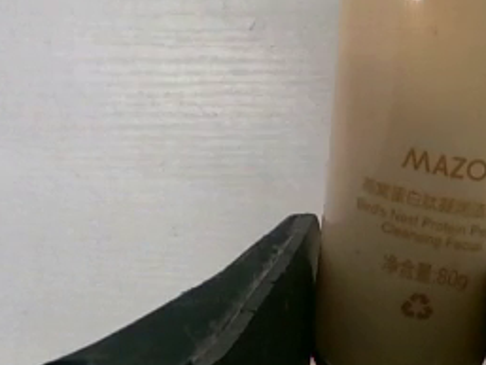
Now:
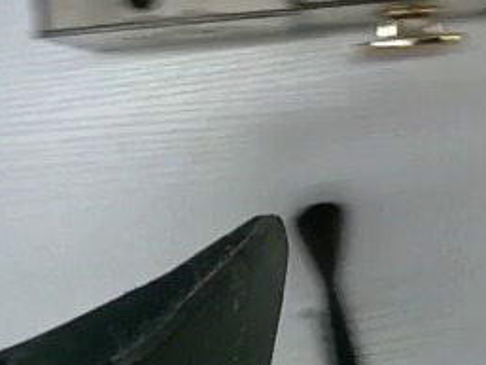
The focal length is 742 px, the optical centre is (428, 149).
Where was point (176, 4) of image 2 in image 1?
out of view
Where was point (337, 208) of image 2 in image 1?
out of view
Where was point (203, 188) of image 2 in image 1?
out of view
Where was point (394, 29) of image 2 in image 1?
out of view
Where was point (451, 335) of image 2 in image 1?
out of view
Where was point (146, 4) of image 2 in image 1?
out of view
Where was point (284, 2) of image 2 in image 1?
out of view
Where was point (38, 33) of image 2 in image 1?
out of view
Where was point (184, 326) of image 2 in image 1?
on the gripper
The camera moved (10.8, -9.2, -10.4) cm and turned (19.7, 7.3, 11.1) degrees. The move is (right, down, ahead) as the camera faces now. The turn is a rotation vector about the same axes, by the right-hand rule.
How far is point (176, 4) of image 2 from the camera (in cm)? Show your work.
In image 1: out of view, so can't triangulate
Estimated depth ≈ 28.9 cm
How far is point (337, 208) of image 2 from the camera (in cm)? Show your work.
In image 1: out of view, so can't triangulate
Estimated depth ≈ 30.1 cm
